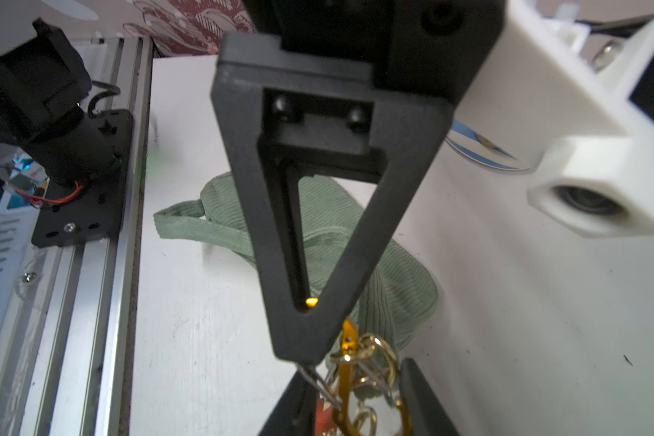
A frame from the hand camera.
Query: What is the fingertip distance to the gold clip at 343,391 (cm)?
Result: 1.5
